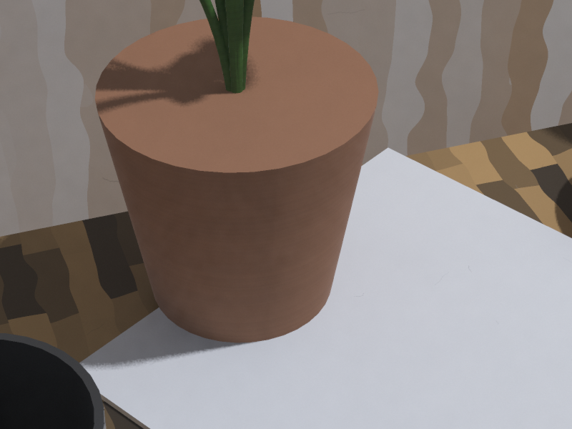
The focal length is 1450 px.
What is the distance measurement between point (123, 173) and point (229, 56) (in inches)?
2.43

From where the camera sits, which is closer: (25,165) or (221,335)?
(221,335)

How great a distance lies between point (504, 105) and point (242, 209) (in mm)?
411

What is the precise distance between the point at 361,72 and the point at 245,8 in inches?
2.37

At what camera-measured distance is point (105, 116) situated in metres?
0.563

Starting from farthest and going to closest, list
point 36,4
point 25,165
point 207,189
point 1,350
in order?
point 25,165 → point 36,4 → point 207,189 → point 1,350

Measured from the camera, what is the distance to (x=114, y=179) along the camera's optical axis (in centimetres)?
86.0

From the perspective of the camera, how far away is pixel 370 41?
2.821 feet

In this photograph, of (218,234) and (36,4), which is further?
(36,4)

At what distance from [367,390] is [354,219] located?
111 mm

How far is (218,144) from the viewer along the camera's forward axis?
1.798ft

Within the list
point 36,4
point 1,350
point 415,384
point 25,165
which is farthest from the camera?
point 25,165

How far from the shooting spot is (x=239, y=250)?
0.566m

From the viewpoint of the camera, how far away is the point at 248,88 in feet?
1.897

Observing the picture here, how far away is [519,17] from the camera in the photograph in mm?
885

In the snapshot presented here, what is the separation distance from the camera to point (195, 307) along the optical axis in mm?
599

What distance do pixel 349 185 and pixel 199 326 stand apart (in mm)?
90

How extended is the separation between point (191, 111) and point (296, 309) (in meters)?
0.098

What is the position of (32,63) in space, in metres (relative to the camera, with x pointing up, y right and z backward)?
(0.083, -0.139, -0.796)

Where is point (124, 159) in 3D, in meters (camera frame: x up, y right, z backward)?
(0.021, -0.062, -0.557)

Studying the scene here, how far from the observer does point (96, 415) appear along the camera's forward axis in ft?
1.441

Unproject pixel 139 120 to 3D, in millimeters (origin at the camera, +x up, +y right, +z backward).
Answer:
(36, -56, -561)

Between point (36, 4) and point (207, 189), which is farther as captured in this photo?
point (36, 4)
